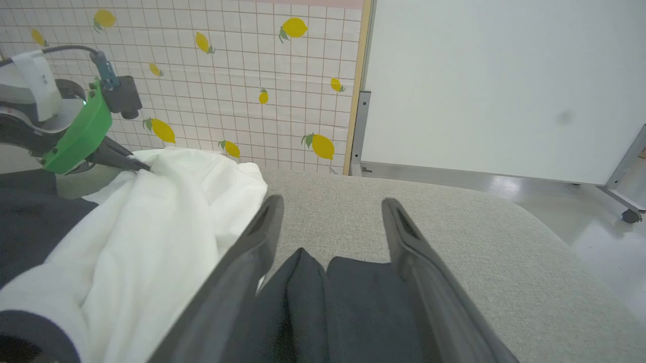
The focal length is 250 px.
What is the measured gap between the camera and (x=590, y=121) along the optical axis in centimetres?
93.8

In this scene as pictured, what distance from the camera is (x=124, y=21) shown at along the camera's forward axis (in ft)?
2.44

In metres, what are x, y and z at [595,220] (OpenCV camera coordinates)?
(1.160, 0.172, 0.987)

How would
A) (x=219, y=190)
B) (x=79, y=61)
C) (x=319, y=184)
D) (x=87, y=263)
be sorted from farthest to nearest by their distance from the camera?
(x=79, y=61) > (x=319, y=184) > (x=219, y=190) > (x=87, y=263)

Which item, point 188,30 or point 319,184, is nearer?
point 319,184

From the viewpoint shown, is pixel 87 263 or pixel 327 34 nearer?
pixel 87 263

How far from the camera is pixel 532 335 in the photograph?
17.4 cm

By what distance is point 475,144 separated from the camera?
1.04m

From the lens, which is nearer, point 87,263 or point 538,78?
point 87,263

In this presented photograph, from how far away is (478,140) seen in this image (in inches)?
40.36

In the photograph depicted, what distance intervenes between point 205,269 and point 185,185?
114mm

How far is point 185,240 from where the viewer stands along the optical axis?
22.1cm

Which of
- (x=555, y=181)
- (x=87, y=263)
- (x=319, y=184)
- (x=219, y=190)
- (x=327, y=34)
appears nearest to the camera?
(x=87, y=263)

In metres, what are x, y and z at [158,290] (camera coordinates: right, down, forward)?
(-0.122, 0.083, 0.183)

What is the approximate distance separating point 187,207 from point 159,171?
84 mm

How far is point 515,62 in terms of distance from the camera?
865 millimetres

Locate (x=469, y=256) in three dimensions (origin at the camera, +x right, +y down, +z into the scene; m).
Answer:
(0.146, 0.075, 0.240)

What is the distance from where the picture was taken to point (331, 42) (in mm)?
722

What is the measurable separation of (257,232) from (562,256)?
12.69 inches

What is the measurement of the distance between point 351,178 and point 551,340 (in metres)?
0.27

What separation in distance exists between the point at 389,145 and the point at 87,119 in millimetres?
993

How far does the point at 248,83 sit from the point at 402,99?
581 mm

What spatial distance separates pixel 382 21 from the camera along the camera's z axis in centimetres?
84.5
